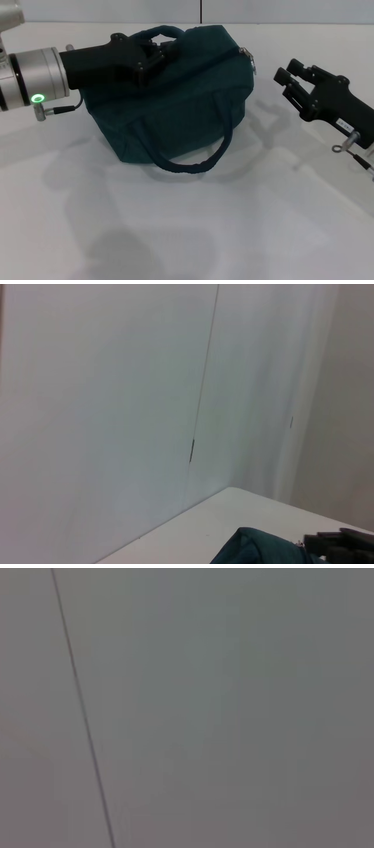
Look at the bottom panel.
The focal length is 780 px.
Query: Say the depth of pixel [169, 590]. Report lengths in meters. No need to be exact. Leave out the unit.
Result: 0.60
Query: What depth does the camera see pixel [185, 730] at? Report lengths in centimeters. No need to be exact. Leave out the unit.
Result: 61
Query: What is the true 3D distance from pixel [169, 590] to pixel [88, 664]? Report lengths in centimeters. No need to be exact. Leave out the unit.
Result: 13
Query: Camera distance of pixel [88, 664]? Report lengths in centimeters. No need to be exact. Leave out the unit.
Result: 69
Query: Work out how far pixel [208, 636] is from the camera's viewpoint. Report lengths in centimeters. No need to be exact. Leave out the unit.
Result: 57
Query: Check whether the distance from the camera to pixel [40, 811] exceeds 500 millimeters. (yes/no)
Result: Yes.
